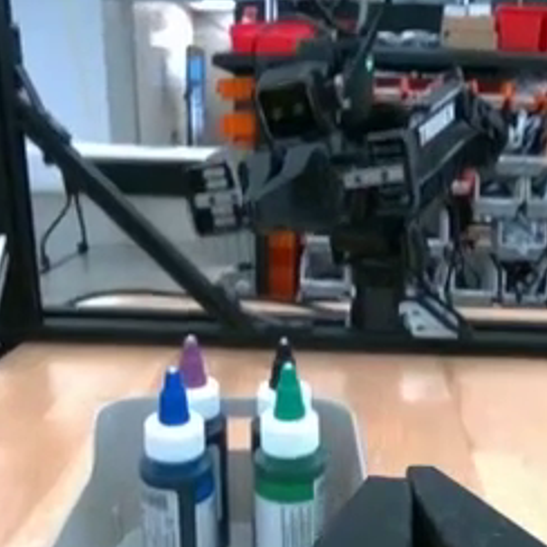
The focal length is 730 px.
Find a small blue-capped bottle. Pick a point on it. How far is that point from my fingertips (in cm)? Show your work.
Where the fingertips would meet: at (406, 490), depth: about 10.9 cm
Small blue-capped bottle: at (180, 492), depth: about 33.0 cm
Ahead = object depth - fingertip depth = 33.0 - 10.9 = 22.1 cm
Right of the fingertips: about -8.1 cm
Down from the fingertips: about 3.8 cm
Distance = sqrt(ahead^2 + right^2 + down^2) = sqrt(22.1^2 + (-8.1)^2 + 3.8^2) = 23.8 cm
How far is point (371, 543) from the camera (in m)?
0.078
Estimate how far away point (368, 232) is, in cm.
67.7
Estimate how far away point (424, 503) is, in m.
0.091
